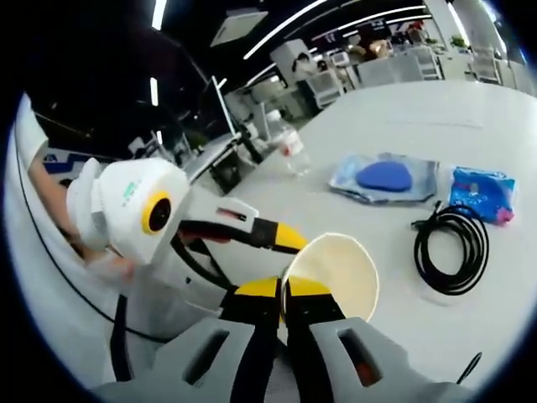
Report the vector from the camera to the white paper cup as three numbers in mm, with axes x right, y down, z forward. Answer: (42, 46, 119)
Taking the camera as the origin, where is the plastic bottle? Express it as x, y, z in mm along x right, y down, z forward. Answer: (17, -143, 390)
